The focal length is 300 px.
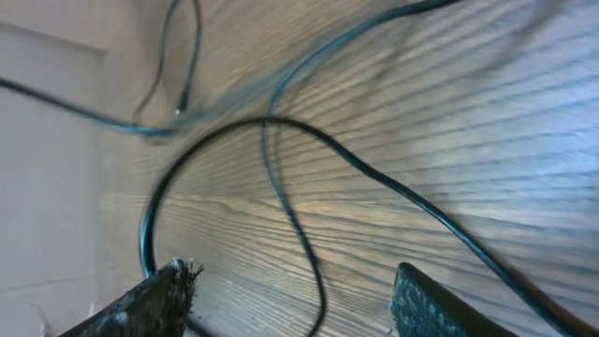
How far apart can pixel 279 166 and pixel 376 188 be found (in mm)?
94

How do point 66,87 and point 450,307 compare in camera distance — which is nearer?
point 450,307

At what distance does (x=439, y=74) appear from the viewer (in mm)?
155

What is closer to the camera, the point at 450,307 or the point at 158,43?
the point at 450,307

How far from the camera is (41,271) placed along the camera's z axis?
2.461 feet

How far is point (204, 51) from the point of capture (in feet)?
1.183

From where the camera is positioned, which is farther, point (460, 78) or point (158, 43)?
point (158, 43)

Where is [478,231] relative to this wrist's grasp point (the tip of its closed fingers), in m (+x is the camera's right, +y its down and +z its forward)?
(0.085, -0.005, 0.045)

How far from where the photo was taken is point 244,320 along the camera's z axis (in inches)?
11.11

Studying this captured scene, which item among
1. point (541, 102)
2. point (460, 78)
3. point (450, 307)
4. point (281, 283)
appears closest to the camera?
point (450, 307)

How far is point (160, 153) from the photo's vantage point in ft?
1.528

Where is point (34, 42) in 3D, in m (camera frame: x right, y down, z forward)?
(-0.648, -0.308, 0.742)

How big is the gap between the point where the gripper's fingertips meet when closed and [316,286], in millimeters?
131

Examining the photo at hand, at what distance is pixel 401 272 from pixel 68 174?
94.1cm

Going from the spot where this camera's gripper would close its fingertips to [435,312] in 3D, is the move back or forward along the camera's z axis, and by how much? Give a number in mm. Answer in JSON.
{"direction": "back", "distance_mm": 25}

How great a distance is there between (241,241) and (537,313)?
8.90 inches

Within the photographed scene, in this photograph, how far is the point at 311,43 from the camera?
22.5 centimetres

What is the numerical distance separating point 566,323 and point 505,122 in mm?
83

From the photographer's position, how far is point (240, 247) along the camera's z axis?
0.955ft

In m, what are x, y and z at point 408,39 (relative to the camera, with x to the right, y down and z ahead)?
(0.062, -0.071, 0.168)

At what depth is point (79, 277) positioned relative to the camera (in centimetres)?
80.0

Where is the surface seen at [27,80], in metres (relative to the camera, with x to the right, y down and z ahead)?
(-0.659, -0.212, 0.736)

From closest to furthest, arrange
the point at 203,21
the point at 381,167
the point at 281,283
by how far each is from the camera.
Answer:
the point at 381,167
the point at 281,283
the point at 203,21

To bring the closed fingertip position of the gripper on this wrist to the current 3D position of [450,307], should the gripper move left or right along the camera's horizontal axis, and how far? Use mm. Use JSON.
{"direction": "right", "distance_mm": 34}

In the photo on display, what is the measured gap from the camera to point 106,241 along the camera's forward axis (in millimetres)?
758

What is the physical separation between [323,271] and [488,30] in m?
0.168

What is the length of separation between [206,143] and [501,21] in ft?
0.963
